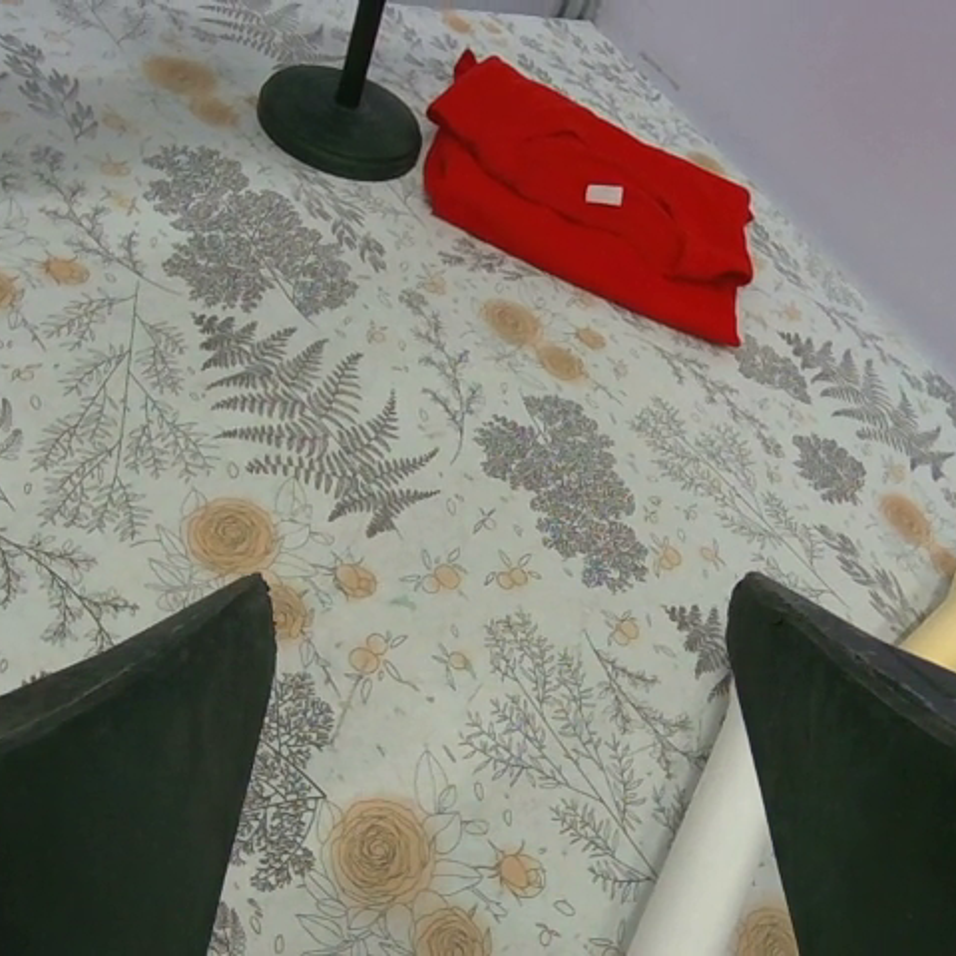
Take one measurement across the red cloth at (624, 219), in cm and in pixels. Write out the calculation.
Physical span ≈ 25.3 cm
Edge pixels: (429, 116), (746, 284)
Span in pixels = √((746 - 429)² + (284 - 116)²) = 359 px
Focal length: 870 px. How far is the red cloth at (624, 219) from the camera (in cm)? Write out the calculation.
Distance = focal length × physical span / span in pixels = 870 × 25.3 / 359 = 61.3 cm
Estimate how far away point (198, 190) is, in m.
0.50
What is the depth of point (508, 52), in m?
0.77
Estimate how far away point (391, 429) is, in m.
0.45
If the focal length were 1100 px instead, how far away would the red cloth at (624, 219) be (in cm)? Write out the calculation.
Distance = focal length × physical span / span in pixels = 1100 × 25.3 / 359 = 77.5 cm
